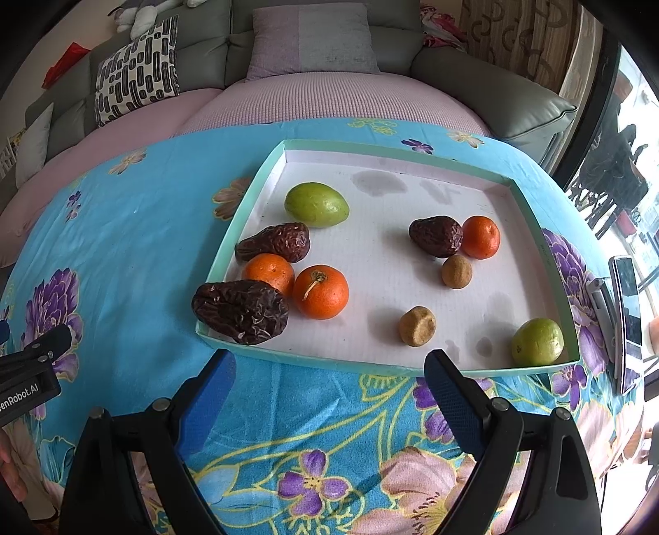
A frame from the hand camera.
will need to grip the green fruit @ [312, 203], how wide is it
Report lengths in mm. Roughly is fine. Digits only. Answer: 52
